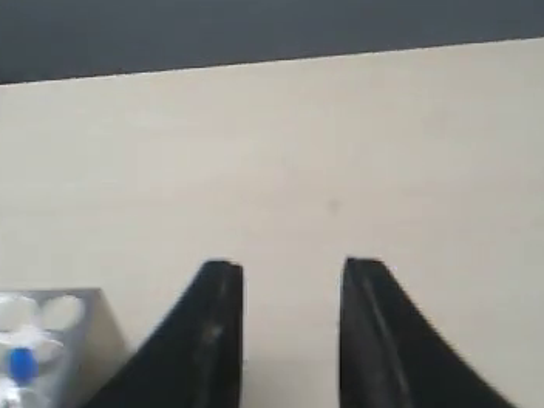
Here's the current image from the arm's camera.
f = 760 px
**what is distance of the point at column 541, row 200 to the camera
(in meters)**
About 0.517 meters

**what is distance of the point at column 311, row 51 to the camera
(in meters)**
About 1.010 meters

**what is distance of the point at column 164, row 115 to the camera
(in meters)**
About 0.656 meters

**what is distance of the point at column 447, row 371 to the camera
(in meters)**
About 0.087 meters

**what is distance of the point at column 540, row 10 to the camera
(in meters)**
About 0.911 meters

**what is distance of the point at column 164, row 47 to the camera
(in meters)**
About 1.037 meters

